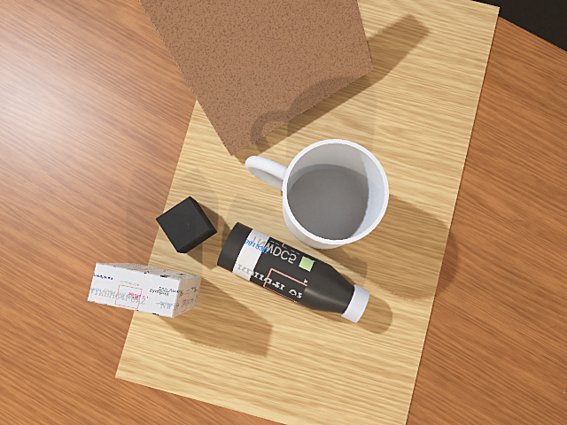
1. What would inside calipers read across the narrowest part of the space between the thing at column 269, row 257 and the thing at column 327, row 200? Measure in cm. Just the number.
0.8
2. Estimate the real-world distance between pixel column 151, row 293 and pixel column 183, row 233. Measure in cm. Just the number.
7.3
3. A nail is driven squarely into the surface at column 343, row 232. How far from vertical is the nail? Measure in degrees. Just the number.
1
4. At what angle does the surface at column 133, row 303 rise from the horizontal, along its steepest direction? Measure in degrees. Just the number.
0
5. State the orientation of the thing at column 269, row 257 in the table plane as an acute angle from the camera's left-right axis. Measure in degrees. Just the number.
25
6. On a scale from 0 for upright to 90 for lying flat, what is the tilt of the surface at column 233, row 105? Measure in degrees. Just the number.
39
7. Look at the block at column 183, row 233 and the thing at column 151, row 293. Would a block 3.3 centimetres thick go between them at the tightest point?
no
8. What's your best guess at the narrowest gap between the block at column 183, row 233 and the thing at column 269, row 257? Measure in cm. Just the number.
1.6
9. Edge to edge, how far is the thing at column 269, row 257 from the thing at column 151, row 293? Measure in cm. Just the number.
2.0
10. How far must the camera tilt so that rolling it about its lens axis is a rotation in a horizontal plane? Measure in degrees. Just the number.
6
